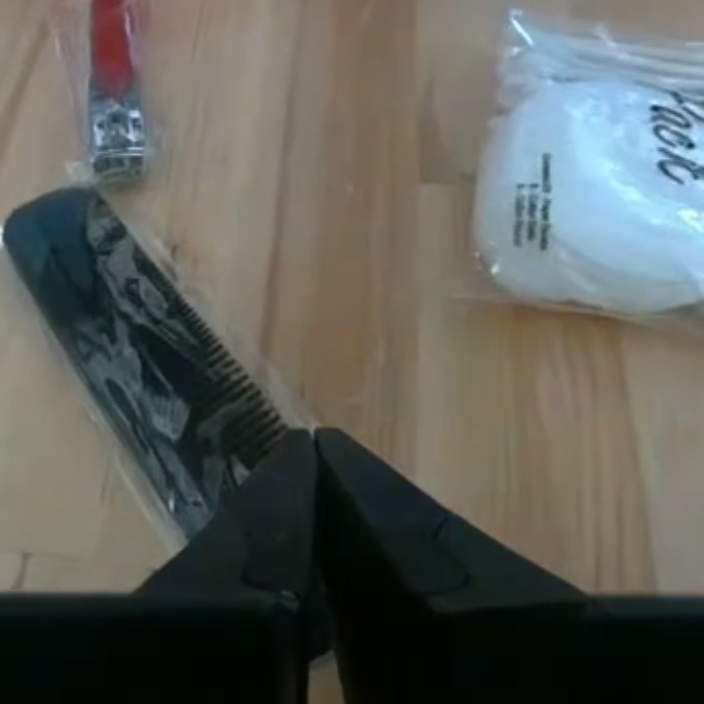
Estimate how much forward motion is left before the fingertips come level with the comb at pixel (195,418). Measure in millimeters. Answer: Around 27 mm forward.
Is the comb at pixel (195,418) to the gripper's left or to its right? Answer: For the comb at pixel (195,418), it's left.
